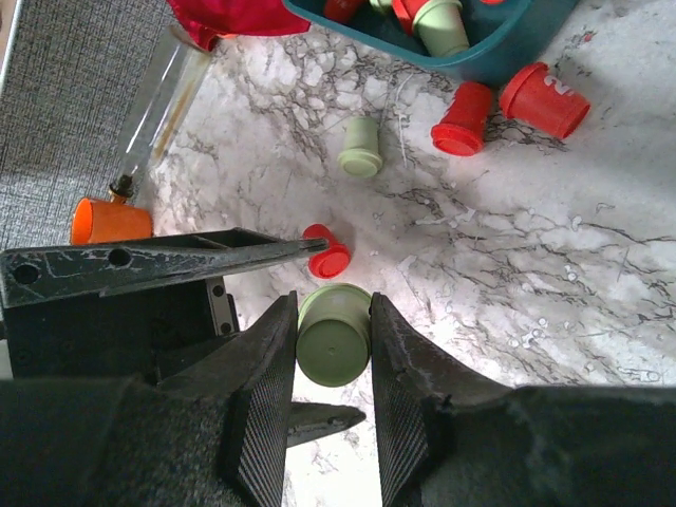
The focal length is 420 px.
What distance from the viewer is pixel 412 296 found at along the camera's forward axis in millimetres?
315

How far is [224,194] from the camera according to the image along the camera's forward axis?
1.626 feet

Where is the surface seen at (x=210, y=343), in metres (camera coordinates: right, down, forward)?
(-0.063, 0.043, 0.200)

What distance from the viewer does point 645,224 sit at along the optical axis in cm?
22.4

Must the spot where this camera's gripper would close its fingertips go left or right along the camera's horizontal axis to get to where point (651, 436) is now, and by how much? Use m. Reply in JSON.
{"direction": "right", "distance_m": 0.029}

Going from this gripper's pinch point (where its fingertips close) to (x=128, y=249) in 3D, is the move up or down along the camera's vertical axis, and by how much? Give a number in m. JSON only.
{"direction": "up", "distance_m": 0.020}

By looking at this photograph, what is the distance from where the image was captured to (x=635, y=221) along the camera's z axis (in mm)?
227

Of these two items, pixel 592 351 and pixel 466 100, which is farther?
pixel 466 100

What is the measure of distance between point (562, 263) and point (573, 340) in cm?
4.6

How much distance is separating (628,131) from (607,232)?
0.192 ft

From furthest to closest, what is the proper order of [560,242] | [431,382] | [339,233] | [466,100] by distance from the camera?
[339,233] > [466,100] > [560,242] > [431,382]

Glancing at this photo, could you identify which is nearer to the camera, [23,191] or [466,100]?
[466,100]

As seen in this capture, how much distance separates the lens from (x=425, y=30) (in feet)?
0.96

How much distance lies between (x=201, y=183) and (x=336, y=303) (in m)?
0.45

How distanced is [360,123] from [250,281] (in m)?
0.21

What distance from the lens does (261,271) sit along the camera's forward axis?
43.4 centimetres

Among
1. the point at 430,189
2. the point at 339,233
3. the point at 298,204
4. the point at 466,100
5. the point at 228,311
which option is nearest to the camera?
the point at 228,311

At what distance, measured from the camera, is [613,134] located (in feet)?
0.78

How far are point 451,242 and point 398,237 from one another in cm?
4.5

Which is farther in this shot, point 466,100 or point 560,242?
point 466,100

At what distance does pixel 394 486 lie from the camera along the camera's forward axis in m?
0.07

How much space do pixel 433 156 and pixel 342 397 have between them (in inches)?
8.23

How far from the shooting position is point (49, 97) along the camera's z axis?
581 mm

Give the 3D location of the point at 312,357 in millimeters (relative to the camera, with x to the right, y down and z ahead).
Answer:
(-9, 32, 131)

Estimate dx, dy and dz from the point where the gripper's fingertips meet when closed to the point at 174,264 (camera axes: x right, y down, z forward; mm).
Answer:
(-58, -15, 12)

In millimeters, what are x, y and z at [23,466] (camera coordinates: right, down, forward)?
(-23, 15, 30)

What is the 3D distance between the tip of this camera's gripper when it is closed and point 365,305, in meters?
0.01
